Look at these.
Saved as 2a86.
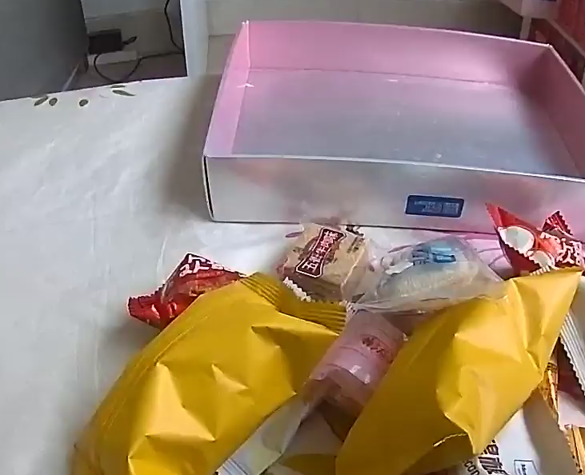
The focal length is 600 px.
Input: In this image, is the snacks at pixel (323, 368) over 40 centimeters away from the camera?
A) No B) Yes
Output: A
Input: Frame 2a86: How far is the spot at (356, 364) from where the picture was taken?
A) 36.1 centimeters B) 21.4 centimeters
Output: B
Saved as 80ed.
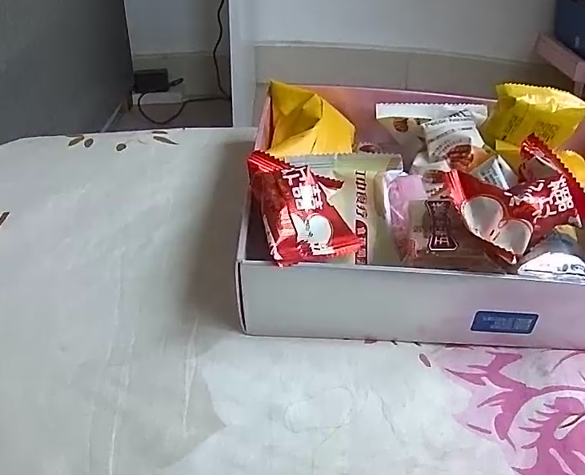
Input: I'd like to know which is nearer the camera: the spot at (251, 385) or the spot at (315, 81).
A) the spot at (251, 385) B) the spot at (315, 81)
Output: A
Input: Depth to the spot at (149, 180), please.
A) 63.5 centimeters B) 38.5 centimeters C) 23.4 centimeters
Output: B
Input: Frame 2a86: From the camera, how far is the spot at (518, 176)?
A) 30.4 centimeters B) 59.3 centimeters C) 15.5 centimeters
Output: A
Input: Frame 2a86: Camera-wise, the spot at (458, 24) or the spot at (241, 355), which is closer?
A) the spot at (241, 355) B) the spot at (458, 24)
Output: A
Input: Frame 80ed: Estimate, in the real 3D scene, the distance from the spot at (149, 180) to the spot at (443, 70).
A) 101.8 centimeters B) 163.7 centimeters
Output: A
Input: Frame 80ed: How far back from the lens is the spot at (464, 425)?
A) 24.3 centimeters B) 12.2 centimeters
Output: A
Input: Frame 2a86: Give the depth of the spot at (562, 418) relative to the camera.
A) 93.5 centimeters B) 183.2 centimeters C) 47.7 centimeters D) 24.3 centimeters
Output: D
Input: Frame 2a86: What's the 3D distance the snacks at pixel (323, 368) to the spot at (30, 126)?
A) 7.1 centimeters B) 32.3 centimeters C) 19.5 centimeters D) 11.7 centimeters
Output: B
